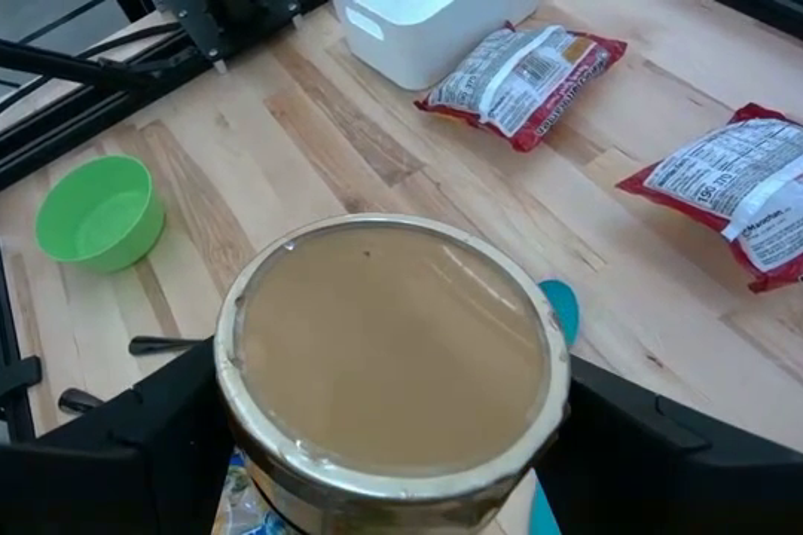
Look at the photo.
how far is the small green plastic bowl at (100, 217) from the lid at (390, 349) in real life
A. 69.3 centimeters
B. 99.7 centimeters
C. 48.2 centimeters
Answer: C
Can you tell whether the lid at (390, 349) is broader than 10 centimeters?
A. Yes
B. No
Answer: B
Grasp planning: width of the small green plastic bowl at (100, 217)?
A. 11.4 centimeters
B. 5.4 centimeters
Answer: A
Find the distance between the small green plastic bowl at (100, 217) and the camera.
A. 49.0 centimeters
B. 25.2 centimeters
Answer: A
